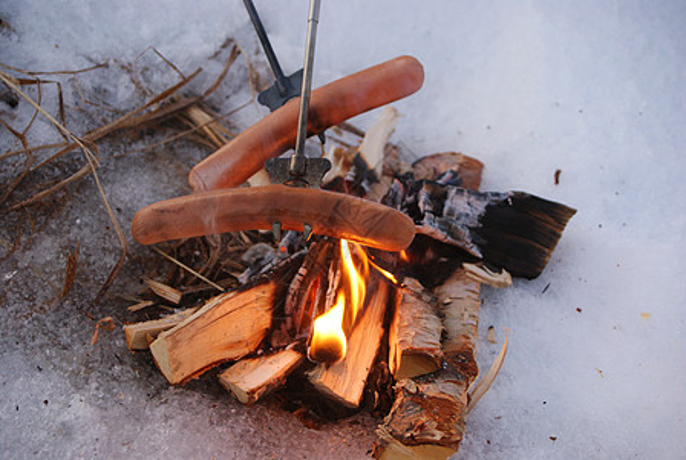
Prompt: Judging from the image, how far is the burning log @ [357, 353] from the orange flame @ [342, 308]?
Response: about 3.2 cm

Prompt: Judging from the image, how far is the split firewood @ [216, 333] from the grilled sausage @ [273, 210]?
Response: about 11.0 cm

Prompt: Judging from the image, how far is pixel [54, 342] from pixel [57, 39]?
Response: about 27.7 cm

Prompt: Judging from the image, how far is pixel [307, 365] from pixel [264, 220]?
Response: about 12.1 cm

Prompt: At what distance from the camera does the burning log @ [357, 353] appear?
Response: about 38.0 cm

